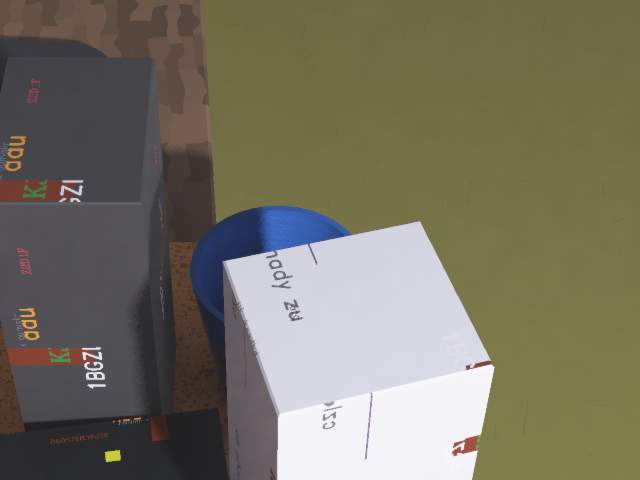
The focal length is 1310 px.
[request] Give the depth of the spot at pixel (320, 209) relative to the camera.
[reply] ~173.1 cm
[request] Of the two, the spot at pixel (85, 443) and the spot at pixel (345, 377), which is closest to the camera?
[reply] the spot at pixel (345, 377)
[request] how far away is the spot at pixel (176, 397) from the spot at pixel (345, 377)
[reply] ~24.2 cm
[request] Tell me the distance between the spot at pixel (219, 226) and the spot at pixel (582, 327).
[reply] ~107.5 cm
